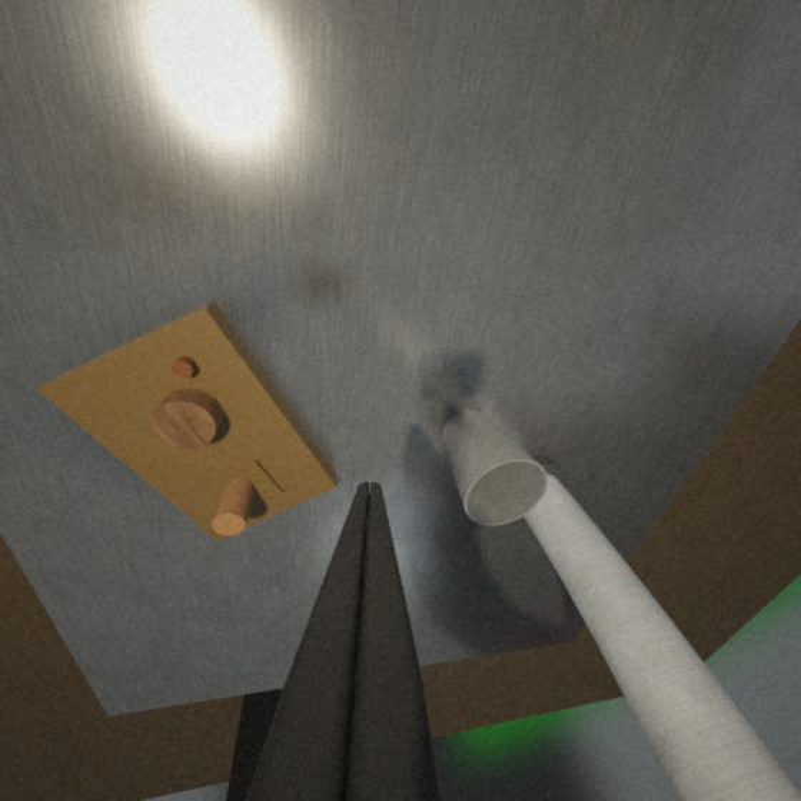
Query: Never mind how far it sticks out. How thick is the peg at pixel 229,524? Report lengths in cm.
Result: 3
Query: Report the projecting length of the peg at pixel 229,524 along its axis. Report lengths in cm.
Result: 5
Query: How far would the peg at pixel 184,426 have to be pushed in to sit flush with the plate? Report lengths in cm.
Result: 2
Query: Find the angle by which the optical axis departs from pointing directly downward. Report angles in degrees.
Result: 31
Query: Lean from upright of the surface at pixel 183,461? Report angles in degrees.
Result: 90
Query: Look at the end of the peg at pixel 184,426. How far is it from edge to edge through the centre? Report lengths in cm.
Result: 5
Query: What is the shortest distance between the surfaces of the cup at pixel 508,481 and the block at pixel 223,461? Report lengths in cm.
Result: 13
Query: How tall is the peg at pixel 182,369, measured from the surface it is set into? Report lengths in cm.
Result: 1
